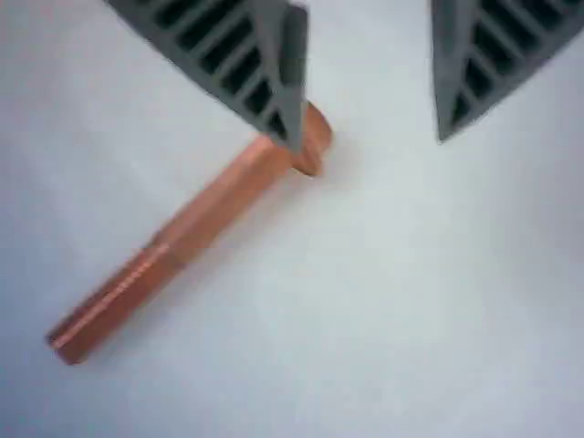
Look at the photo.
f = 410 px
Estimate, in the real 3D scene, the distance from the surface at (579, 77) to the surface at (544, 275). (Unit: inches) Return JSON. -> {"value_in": 3.8}
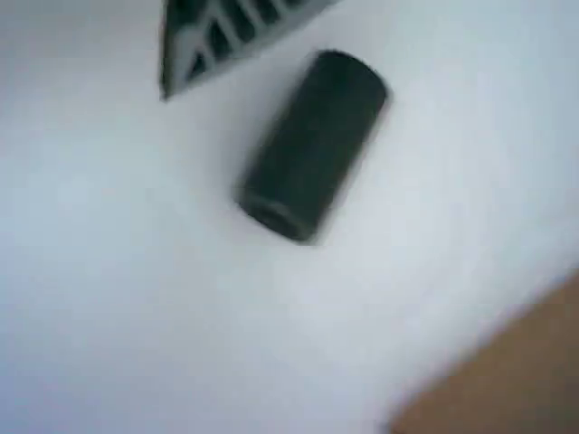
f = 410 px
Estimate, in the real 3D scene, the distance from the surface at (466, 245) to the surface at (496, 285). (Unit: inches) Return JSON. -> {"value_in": 0.7}
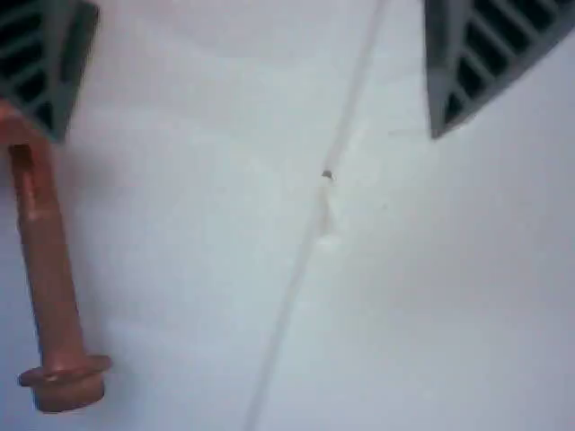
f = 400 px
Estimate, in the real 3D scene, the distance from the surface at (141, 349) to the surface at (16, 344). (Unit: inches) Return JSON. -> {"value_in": 2.3}
